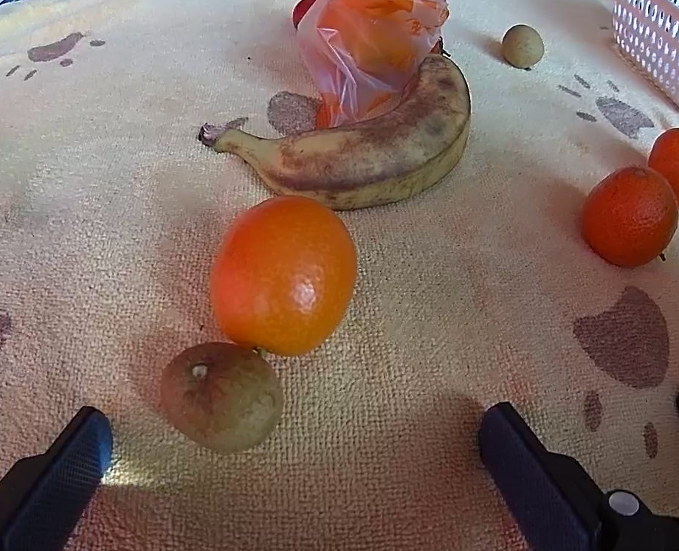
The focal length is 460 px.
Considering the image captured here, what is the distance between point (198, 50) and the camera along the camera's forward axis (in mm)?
226

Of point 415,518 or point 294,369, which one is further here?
point 294,369

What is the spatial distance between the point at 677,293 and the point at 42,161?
0.275m

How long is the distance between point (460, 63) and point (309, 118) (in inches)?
4.24

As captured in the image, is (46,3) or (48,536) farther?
(46,3)

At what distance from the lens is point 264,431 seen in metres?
0.098

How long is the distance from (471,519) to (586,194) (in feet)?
0.477

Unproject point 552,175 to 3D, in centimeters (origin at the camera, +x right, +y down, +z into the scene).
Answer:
(9.5, -4.4, 18.3)

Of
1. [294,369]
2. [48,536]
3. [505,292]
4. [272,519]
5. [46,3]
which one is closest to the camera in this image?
[48,536]

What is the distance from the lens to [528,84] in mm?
231

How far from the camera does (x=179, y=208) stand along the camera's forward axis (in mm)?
153

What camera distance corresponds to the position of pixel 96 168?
0.165 m

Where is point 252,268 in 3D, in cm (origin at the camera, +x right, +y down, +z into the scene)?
(-1.9, -0.2, 10.1)

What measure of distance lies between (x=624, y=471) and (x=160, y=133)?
214 mm

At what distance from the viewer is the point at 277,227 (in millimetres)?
105

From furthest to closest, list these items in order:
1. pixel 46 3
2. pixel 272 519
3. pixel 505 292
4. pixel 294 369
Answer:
pixel 46 3 > pixel 505 292 > pixel 294 369 > pixel 272 519

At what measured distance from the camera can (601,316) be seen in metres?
0.136

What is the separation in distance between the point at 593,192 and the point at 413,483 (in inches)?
4.81

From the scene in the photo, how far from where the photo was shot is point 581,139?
0.204 m

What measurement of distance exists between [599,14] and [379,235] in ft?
1.284

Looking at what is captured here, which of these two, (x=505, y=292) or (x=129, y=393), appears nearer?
(x=129, y=393)

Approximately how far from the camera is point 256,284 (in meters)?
0.100

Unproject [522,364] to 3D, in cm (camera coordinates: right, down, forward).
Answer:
(5.4, 2.6, 12.5)
